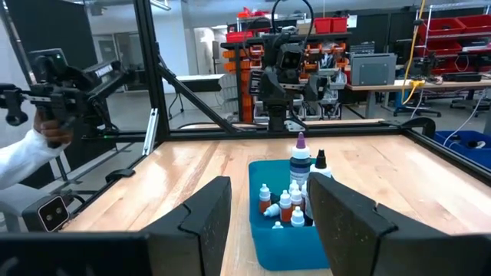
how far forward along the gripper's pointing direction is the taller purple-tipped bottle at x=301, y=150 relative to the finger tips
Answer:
25.9 centimetres
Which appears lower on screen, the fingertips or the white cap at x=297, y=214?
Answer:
the white cap at x=297, y=214
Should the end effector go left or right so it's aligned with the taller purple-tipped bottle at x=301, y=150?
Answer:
right
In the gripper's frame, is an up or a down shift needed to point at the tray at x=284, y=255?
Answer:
down
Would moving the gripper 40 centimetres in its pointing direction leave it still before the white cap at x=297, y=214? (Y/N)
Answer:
N
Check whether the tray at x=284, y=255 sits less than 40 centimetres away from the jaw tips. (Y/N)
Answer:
Y
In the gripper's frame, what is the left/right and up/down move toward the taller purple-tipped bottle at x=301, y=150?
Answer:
right 7.0 centimetres and down 9.7 centimetres
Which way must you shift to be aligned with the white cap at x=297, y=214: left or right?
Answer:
right
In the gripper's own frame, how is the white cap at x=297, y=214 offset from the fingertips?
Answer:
right 5.7 centimetres, down 16.4 centimetres and forward 19.2 centimetres
